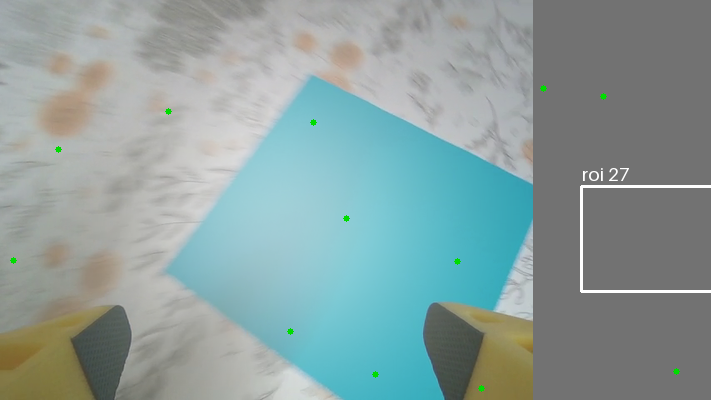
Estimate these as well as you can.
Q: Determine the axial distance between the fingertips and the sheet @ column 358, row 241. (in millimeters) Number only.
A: 120
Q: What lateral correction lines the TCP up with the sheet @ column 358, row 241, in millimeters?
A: right by 59
